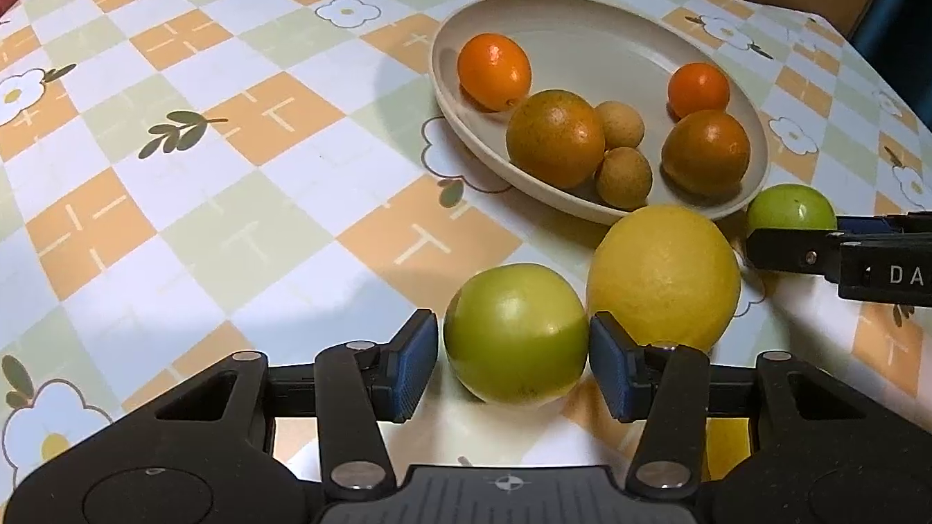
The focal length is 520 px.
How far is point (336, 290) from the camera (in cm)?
18.9
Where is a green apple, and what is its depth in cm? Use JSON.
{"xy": [516, 333], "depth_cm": 14.0}
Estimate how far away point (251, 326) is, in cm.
17.0
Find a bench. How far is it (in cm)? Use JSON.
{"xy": [177, 182], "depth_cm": 20.2}
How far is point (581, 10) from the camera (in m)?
0.338
